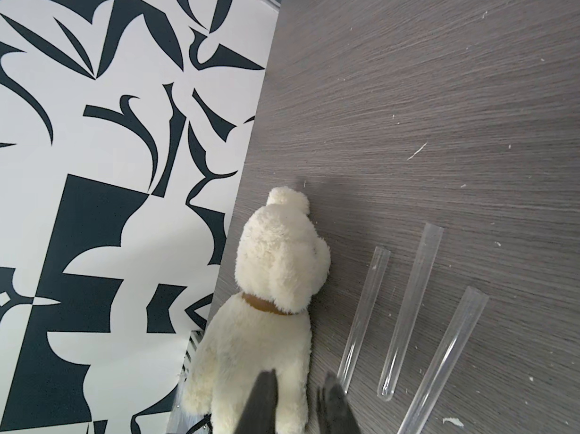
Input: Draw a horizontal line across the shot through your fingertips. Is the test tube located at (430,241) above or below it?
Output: Above.
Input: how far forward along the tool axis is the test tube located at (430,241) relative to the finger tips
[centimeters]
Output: Around 18.0 centimeters.
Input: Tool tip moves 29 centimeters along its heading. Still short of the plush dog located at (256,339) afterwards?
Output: No.
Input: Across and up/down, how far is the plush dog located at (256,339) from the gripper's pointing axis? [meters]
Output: Left by 0.055 meters / down by 0.169 meters.
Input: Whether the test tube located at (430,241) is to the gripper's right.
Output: Yes.
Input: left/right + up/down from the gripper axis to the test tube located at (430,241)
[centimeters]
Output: Right by 10.7 centimeters / down by 6.4 centimeters.
